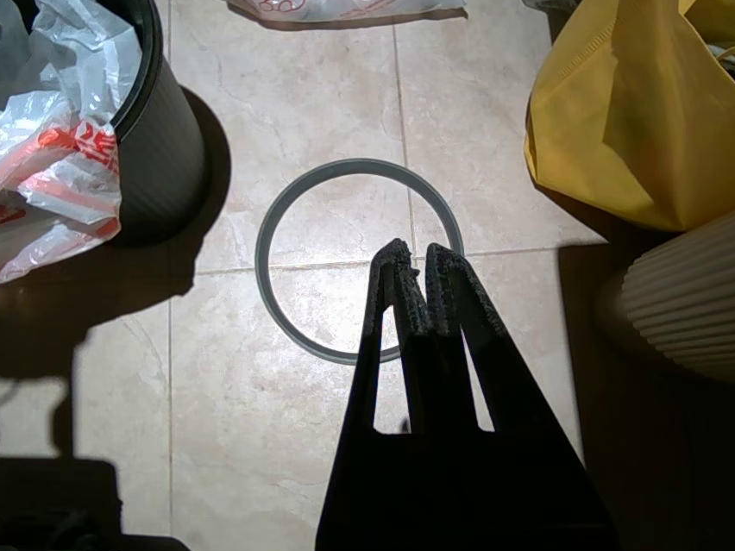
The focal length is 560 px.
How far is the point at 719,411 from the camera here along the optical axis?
0.657 metres

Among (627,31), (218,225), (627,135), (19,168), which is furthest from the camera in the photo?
(218,225)

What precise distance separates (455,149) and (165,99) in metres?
0.389

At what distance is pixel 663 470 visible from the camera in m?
0.640

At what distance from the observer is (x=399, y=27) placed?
0.779m

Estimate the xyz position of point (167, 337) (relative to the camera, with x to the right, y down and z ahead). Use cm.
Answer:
(-24.1, 7.5, 67.5)

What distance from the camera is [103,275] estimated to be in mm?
693

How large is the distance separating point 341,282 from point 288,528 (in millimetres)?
290

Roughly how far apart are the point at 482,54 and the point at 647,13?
0.318 m

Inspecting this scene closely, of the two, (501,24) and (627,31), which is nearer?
(627,31)

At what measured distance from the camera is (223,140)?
2.392 ft

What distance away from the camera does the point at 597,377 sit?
0.663 m

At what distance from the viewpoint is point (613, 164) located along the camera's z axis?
0.610m

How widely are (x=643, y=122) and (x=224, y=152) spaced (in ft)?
1.617

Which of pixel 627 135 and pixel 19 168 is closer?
pixel 19 168

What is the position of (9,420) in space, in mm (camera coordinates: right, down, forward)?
(-421, 170, 657)

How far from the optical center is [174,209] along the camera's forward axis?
2.104 ft

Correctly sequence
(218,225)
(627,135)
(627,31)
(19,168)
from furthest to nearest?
(218,225) → (627,135) → (627,31) → (19,168)

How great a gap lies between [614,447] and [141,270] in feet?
1.999

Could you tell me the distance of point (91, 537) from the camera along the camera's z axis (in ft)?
1.919

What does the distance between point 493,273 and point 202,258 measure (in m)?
0.362

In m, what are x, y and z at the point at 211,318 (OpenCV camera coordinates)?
(-0.189, 0.052, 0.680)

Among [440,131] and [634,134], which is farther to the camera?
[440,131]
